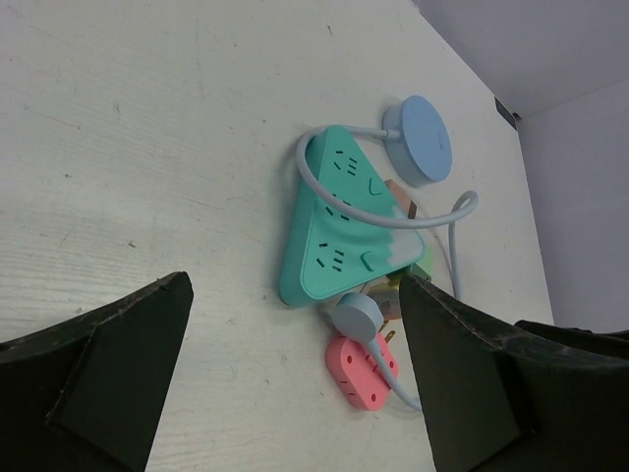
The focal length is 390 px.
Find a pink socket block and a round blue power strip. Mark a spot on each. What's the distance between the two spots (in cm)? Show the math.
Pink socket block: at (352, 368), depth ≈ 29.2 cm
Round blue power strip: at (420, 156), depth ≈ 41.4 cm
Difference across the image ≈ 20.6 cm
Depth difference = 41.4 − 29.2 = 12.2 cm
Straight-line distance = √(difference across the image² + depth difference²) = √(20.6² + 12.2²) = 23.9 cm
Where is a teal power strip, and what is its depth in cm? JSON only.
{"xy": [337, 253], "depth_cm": 28.0}
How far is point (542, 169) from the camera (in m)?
0.814
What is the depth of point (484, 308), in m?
0.510
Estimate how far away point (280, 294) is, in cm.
26.9
